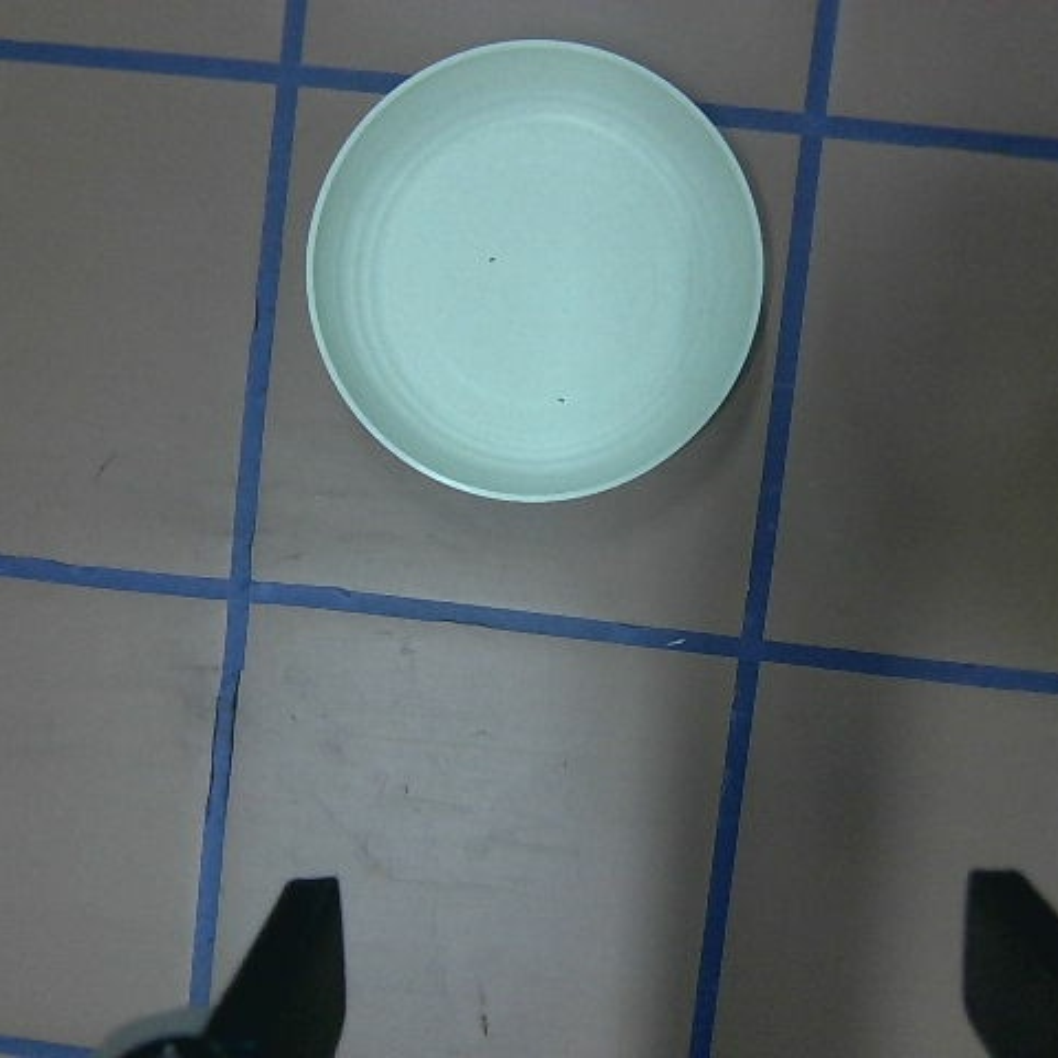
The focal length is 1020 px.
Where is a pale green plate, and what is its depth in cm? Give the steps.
Position in the image: (534, 243)
Edge pixels: (307, 270), (761, 270)
Size in the image = 761 − 307 = 454 px
Physical size ≈ 20.1 cm
Depth = focal length × physical size ÷ size in the image = 1020 × 20.1 ÷ 454 = 45.2 cm
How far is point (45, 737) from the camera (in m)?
0.491
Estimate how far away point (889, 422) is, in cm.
46.6
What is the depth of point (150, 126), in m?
0.475
